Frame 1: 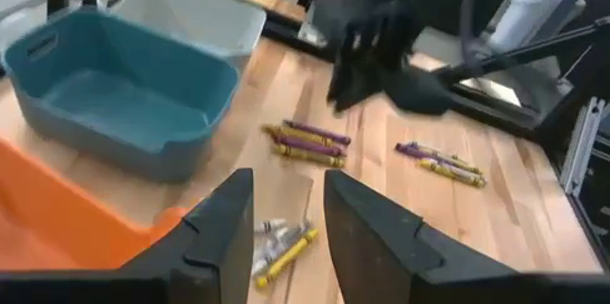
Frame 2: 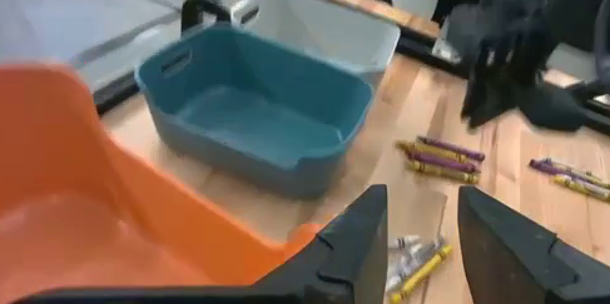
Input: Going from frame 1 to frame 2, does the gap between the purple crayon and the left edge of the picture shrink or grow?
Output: grow
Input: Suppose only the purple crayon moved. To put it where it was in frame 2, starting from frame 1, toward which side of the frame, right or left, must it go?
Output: right
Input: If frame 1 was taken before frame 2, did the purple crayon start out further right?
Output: no
